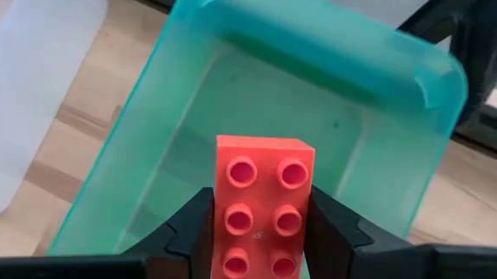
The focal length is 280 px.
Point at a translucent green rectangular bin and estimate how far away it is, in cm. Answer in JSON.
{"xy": [272, 66], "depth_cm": 18.1}
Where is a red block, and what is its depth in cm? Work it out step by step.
Pixel: (265, 165)
Endpoints: (214, 219), (304, 223)
Apparent size = sqrt((304 - 214)^2 + (223 - 219)^2) = 90 px
Physical size ≈ 2.8 cm
Depth = focal length * physical size / apparent size = 280 * 2.8 / 90 = 8.7 cm
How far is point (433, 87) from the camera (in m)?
0.126
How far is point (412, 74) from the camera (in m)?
0.132
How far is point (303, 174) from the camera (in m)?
0.087
